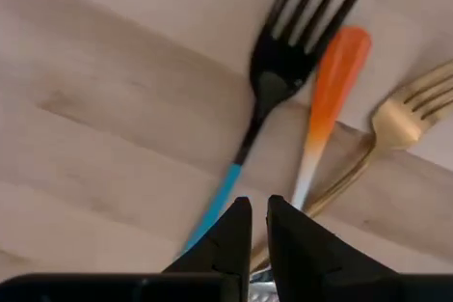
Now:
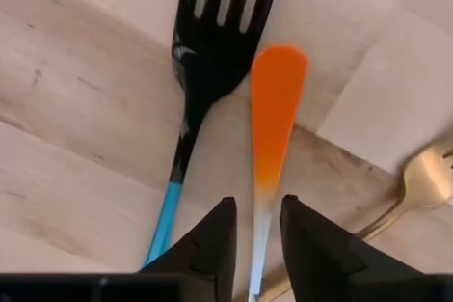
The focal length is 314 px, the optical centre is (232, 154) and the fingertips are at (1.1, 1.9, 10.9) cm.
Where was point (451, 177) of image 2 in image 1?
[414, 119]
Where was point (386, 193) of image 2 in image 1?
[360, 143]
